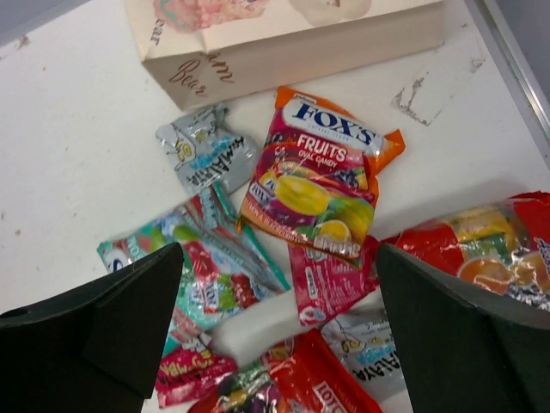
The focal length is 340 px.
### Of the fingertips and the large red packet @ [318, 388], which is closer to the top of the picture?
the fingertips

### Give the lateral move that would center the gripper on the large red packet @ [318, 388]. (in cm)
3.2 centimeters to the right

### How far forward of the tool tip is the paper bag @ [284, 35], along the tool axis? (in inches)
roughly 7.2 inches

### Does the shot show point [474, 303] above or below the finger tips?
below

